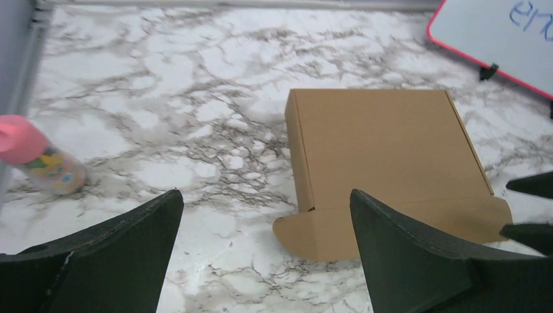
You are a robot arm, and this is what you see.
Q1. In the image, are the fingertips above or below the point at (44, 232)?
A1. The fingertips appear above the point at (44, 232) in the image.

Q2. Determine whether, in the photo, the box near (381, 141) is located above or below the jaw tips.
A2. The box near (381, 141) appears above the jaw tips in the photo.

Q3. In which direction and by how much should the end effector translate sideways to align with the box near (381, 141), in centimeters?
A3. 15.1 cm to the right, roughly.

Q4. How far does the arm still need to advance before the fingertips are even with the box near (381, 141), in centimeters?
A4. Approximately 18.9 cm.

